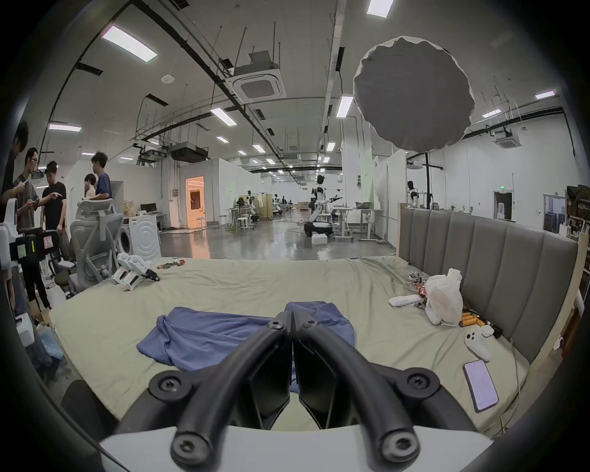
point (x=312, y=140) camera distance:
736 centimeters
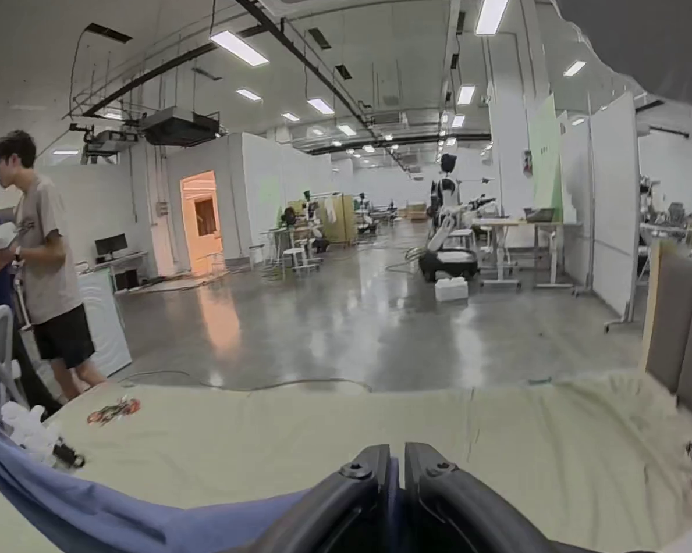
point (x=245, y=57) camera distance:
404 centimeters
